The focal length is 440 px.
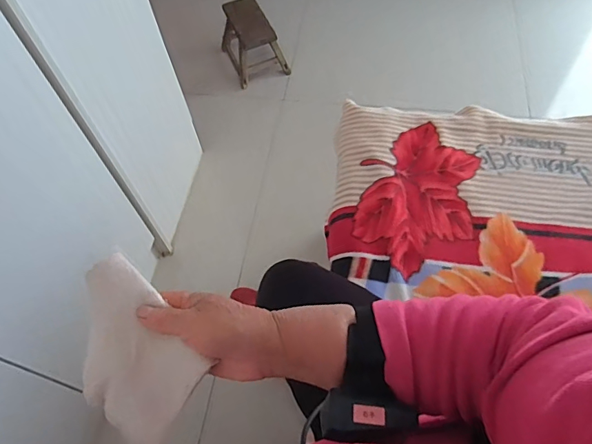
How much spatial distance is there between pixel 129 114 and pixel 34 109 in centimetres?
27.8

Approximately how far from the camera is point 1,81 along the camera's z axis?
60.5 centimetres

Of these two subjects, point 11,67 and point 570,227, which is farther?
point 570,227

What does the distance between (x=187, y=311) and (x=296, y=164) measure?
3.490 feet

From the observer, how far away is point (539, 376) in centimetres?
26.4

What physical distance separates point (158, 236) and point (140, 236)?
0.313 ft

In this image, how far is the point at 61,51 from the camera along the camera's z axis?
0.71m

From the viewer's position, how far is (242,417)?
1.09 metres

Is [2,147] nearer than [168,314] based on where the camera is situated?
No

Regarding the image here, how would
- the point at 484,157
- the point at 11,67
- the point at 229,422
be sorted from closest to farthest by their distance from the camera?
1. the point at 11,67
2. the point at 484,157
3. the point at 229,422

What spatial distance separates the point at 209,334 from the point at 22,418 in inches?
30.18

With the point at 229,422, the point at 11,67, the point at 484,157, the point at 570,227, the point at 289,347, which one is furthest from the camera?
the point at 229,422

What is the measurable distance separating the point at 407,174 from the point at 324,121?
78.2 cm

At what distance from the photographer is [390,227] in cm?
75.1

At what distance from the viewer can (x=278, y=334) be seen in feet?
1.19

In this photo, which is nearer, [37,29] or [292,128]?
[37,29]

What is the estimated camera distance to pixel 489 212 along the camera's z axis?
75.8 centimetres

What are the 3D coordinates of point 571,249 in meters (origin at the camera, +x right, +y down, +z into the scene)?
(0.443, 0.044, 0.724)

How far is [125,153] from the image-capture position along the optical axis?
947 millimetres

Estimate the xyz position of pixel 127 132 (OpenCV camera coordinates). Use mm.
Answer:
(-361, -191, 936)

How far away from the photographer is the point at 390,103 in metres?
1.62

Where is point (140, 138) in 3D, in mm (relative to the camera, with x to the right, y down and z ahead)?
(-354, -190, 996)

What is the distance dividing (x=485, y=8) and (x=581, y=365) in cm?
200.1
